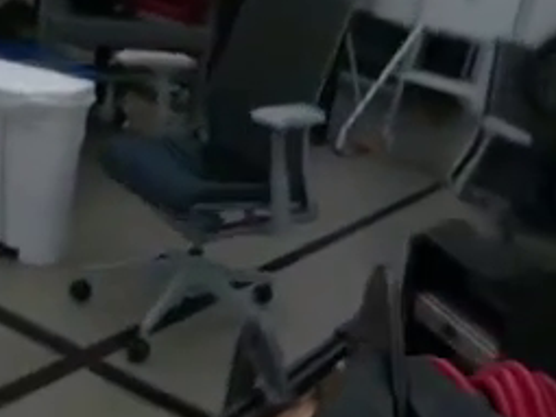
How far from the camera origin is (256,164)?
2.165 meters

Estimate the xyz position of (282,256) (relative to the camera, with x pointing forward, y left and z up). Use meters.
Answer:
(2.924, -0.024, -0.202)

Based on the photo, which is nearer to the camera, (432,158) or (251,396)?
(251,396)

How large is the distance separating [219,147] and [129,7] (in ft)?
6.039

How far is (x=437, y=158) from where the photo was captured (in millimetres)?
4913

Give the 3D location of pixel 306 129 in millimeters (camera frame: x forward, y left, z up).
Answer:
(1953, -82, 211)

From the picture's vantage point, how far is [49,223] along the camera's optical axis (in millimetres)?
2444

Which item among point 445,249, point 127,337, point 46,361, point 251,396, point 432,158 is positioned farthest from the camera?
point 432,158

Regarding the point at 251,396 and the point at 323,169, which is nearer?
the point at 251,396

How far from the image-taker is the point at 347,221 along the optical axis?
3.525 m

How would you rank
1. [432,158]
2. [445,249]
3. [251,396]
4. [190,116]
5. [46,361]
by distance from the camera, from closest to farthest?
[445,249]
[251,396]
[46,361]
[190,116]
[432,158]

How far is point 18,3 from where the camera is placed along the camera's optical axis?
3641mm

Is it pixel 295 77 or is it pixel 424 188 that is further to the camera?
pixel 424 188

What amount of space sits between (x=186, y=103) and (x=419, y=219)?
1701 mm

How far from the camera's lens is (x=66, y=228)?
8.356 ft

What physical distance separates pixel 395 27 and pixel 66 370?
371.8cm

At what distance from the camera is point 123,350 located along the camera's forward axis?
202.0cm

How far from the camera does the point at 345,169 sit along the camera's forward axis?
4.482 metres

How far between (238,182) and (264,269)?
80.8cm

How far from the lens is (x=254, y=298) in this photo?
2.455 m

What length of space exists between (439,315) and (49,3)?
3.418 metres

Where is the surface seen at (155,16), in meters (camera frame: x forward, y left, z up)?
(3.841, 0.625, 0.994)

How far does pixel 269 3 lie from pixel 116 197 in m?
1.351
